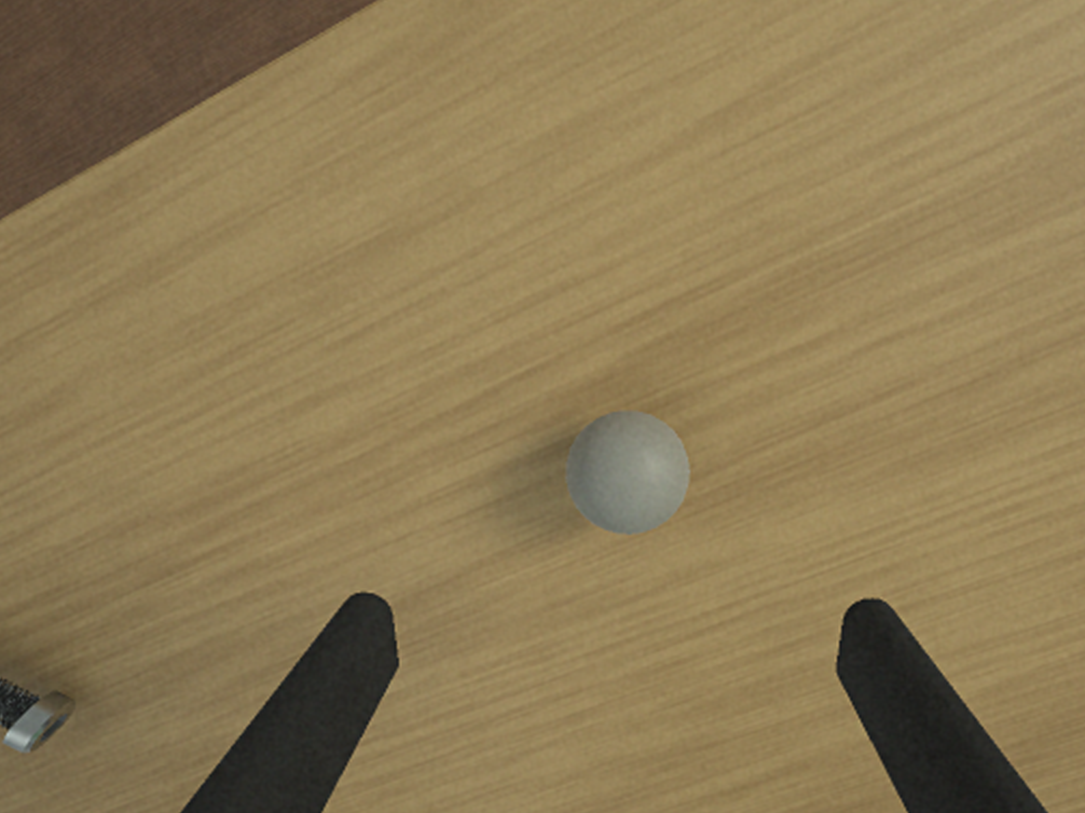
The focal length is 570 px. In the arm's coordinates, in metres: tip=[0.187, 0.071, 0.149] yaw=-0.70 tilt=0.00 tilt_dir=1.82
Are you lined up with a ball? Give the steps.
Ball: pixel (626, 473)
Spot straight below the gripper: (618, 492)
Gap right in the image ≈ 0.003 m
Gap up in the image ≈ 0.007 m
Image right, in the arm's axes = (cos(yaw), sin(yaw)) = (cos(-0.70), sin(-0.70)) = (0.765, -0.644)
Image up, in the arm's axes = (-sin(yaw), cos(yaw)) = (0.644, 0.765)
Move = gap right × image right + gap up × image up = 0.003 × (0.765, -0.644) + 0.007 × (0.644, 0.765) = (0.007, 0.003) m
New position = tip + move = (0.187, 0.071) + (0.007, 0.003) = (0.194, 0.074) m
Length of the move = √(0.007² + 0.003²) = 0.008 m
Lined up (within 0.02 m)? 0.008 < 0.02, so yes
